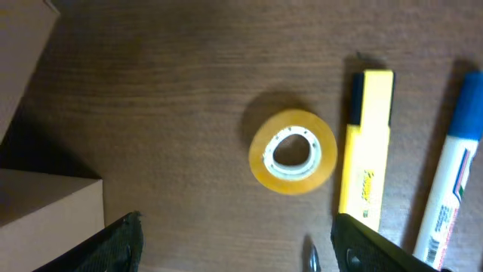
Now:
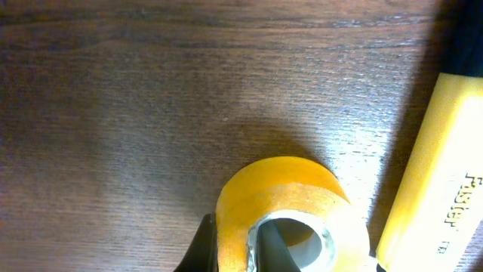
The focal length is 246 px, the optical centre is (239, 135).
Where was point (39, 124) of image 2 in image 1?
[166, 148]
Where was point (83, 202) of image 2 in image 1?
[177, 191]
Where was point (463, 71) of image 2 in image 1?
[352, 123]
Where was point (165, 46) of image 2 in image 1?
[227, 114]
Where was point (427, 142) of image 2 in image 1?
[347, 156]
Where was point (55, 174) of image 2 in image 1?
[167, 174]
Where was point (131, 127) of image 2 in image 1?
[208, 150]
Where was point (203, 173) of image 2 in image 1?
[240, 174]
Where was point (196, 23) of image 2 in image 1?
[240, 105]
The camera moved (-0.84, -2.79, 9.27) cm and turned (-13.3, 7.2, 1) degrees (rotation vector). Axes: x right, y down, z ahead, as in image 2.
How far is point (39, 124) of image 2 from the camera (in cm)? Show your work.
Same point in image 1: (166, 148)
Lens distortion: small
Without the rotation = (166, 148) rotated by (13.3, -7.2, -1) degrees = (129, 91)
Disparity in x = 129 - 39 = 90 px
Pixels from centre = 129 - 239 = -110 px
Depth = (focal length · move right - pixels from centre · move ahead) / disparity = (246 · (-0.84) - (-110) · 9.27) / 90 = (-206.64 - (-1019.7)) / 90 = 813.06 / 90 = 9.0 cm
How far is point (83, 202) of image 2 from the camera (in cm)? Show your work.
Same point in image 1: (177, 191)
Lens distortion: small
Without the rotation = (177, 191) rotated by (13.3, -7.2, -1) degrees = (145, 135)
Disparity in y = 135 - 202 = -67 px
Pixels from centre = 135 - 135 = 0 px
Depth = (focal length · move down - pixels from centre · move ahead) / disparity = (246 · (-2.79) - 0 · 9.27) / (-67) = (-686.34 - 0) / (-67) = -686.34 / (-67) = 10.2 cm
